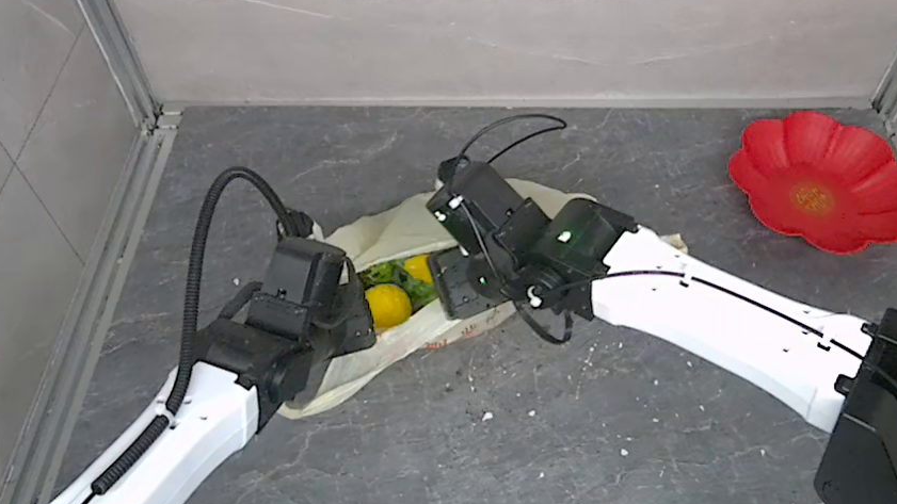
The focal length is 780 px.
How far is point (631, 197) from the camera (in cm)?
111.3
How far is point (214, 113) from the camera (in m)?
1.222
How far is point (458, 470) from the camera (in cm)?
87.5
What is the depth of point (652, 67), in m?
1.215
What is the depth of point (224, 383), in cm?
55.9
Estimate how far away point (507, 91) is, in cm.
125.1
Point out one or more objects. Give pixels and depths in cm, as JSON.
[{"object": "red flower-shaped plate", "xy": [816, 177], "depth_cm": 114.5}]
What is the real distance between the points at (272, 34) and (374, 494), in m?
0.669
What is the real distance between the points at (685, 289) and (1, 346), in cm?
79.7
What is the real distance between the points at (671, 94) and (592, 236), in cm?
73.6
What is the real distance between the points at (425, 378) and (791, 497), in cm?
43.2
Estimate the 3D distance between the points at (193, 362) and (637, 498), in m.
0.524
